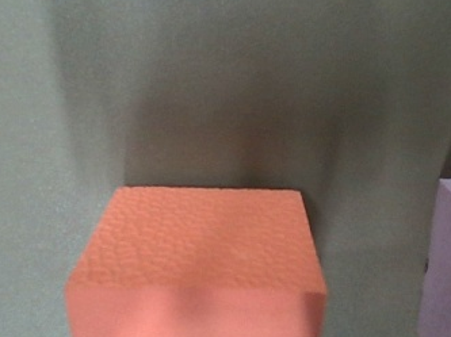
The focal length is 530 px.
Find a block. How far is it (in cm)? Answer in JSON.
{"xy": [197, 286], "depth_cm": 11.6}
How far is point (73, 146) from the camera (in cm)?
17.2
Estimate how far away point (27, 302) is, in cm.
18.9
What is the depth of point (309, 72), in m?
0.17
